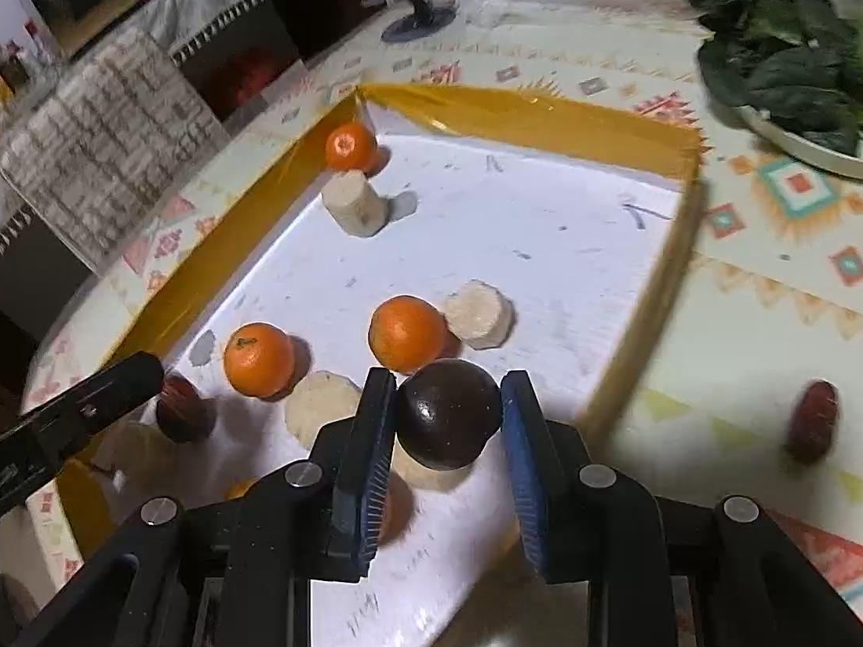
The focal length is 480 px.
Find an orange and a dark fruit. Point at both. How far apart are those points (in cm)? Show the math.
Orange: at (408, 331), depth ≈ 18.9 cm
Dark fruit: at (451, 401), depth ≈ 11.7 cm
Offset across the image ≈ 1.7 cm
Depth offset = 18.9 − 11.7 = 7.2 cm
Total distance = √(offset across the image² + depth offset²) = √(1.7² + 7.2²) = 7.4 cm
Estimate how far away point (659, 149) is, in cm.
21.1
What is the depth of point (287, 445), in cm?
20.3
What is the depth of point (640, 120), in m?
0.209
